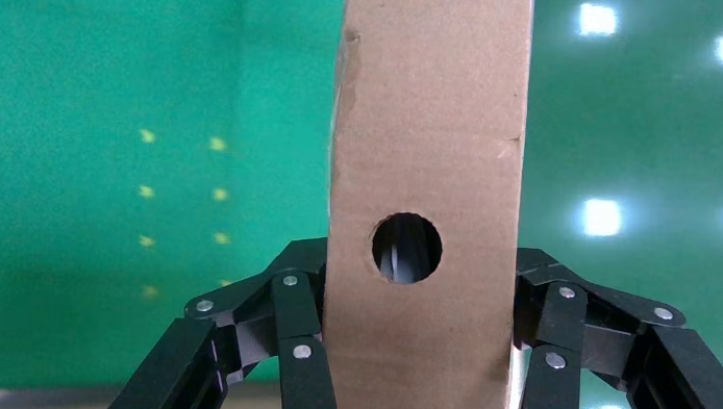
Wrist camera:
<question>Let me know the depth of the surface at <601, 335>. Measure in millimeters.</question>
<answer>Around 105 mm.</answer>
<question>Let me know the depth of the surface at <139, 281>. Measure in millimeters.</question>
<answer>Around 466 mm.</answer>
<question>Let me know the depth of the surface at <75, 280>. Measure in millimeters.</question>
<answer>Around 455 mm.</answer>
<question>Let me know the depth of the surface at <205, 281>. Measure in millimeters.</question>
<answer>Around 479 mm.</answer>
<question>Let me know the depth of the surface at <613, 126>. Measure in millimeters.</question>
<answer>Around 595 mm.</answer>
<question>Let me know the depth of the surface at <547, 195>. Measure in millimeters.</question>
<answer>Around 563 mm.</answer>
